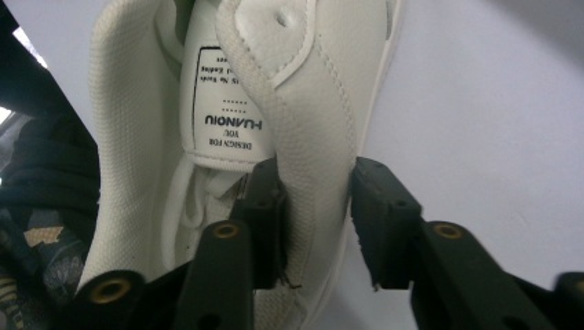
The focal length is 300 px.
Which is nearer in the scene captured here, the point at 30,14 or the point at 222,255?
the point at 222,255

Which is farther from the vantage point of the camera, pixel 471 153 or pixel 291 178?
pixel 471 153

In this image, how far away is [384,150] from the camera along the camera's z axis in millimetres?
162

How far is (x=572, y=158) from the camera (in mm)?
141

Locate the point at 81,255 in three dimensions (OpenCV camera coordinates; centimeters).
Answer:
(-14.5, 6.3, 20.6)

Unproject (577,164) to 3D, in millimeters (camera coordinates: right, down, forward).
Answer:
(135, 0, 140)

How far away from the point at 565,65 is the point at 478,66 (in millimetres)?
38

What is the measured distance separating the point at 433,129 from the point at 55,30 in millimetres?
283

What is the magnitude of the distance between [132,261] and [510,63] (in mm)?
197

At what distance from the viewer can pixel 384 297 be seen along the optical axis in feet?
0.504

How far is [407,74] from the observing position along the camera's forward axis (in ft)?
0.539

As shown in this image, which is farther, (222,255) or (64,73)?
(64,73)

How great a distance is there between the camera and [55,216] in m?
0.223

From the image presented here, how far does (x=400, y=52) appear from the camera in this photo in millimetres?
167

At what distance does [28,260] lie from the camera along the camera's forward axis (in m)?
0.206

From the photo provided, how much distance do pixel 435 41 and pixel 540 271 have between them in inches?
4.94

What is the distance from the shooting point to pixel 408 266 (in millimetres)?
75
